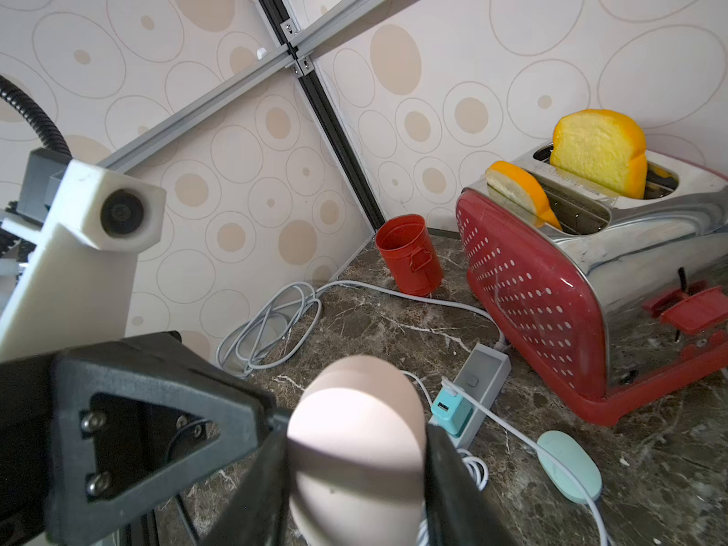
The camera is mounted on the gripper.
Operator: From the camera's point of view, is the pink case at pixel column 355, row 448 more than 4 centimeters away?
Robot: Yes
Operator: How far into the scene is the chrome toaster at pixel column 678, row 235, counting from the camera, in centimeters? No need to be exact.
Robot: 24 centimeters
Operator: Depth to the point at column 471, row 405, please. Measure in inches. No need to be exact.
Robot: 14 inches
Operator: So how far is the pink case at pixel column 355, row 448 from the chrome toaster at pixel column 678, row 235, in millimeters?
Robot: 303 millimeters
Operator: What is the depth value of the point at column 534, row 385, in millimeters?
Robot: 387 millimeters
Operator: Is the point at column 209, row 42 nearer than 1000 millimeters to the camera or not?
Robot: Yes
